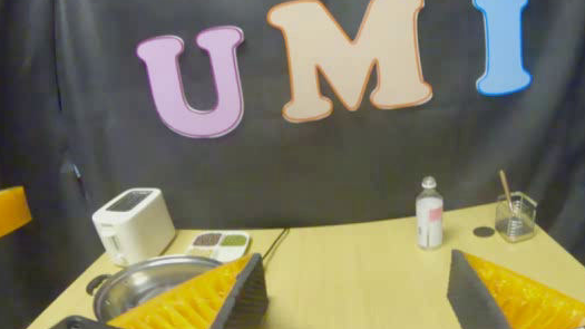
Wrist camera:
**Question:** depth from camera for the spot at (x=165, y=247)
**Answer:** Depth: 83.7 cm.

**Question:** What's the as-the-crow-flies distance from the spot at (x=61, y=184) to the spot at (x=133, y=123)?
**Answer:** Roughly 31.1 cm.

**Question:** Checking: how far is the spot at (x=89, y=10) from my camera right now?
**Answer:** 71.5 cm or so.

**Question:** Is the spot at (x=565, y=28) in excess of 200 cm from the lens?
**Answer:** No.

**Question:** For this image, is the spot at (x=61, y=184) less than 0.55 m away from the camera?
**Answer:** No.

